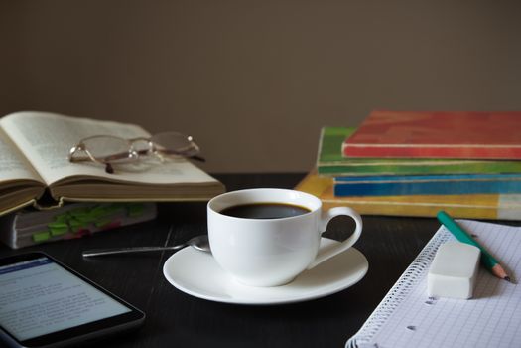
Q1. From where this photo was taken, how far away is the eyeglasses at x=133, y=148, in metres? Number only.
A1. 1.011

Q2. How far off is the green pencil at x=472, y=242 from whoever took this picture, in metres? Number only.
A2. 0.791

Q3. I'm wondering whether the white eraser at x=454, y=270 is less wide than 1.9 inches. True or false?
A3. True

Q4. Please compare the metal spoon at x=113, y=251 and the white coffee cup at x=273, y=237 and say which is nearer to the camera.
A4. white coffee cup

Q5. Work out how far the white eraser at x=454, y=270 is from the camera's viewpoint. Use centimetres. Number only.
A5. 70.2

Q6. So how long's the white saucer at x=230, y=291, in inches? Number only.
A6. 5.6

